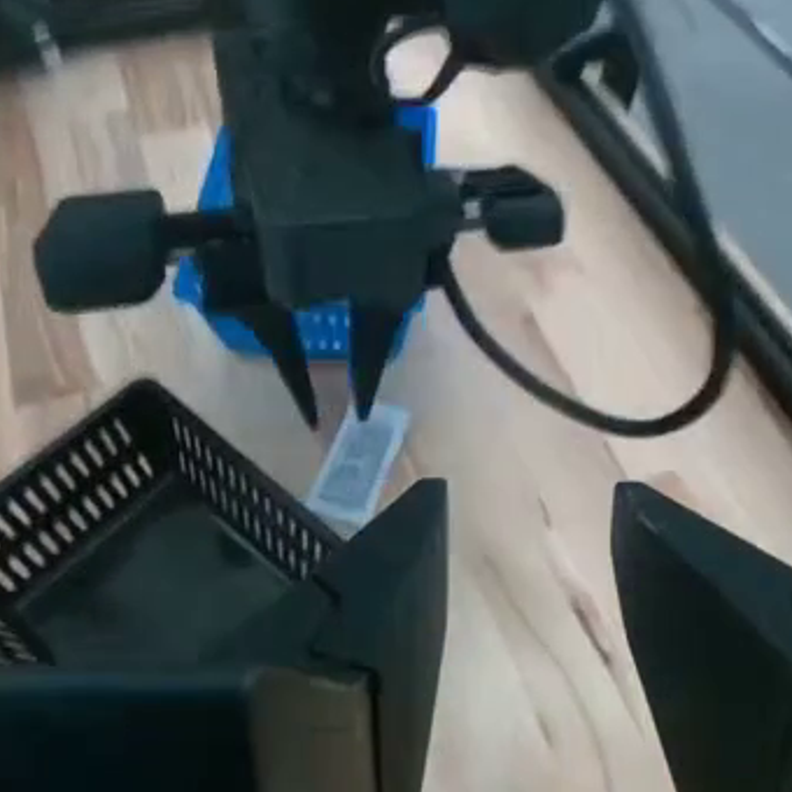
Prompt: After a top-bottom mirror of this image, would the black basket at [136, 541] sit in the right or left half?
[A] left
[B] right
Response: A

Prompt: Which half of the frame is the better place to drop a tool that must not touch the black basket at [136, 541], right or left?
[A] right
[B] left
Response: A

